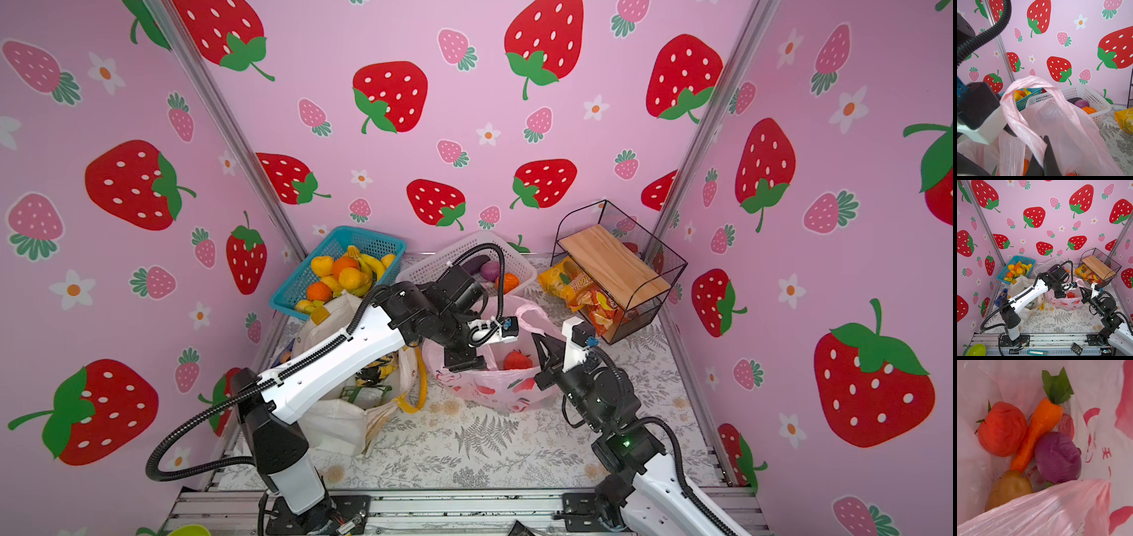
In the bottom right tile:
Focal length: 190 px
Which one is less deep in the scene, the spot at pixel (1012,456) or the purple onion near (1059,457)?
The purple onion near (1059,457).
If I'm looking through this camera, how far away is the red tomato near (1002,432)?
25.0 cm.
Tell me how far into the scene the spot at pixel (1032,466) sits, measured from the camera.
28.5 cm.
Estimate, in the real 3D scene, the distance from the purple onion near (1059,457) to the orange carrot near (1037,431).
4.9 cm.
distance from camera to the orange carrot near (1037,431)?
26.1 cm.
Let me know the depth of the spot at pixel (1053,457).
23.8 cm.
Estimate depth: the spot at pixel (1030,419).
28.9 cm.
